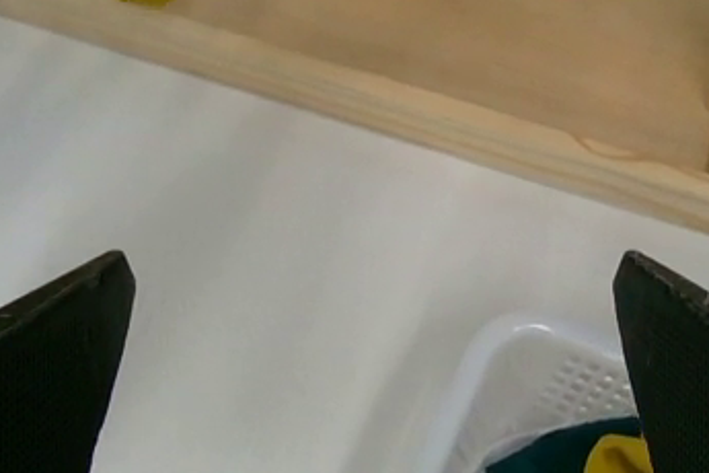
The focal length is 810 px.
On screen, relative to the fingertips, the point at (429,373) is lower.
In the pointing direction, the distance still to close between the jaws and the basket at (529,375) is 108 millimeters.
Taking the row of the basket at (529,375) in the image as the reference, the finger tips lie above it.
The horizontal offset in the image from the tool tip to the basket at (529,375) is 79 millimeters to the right.
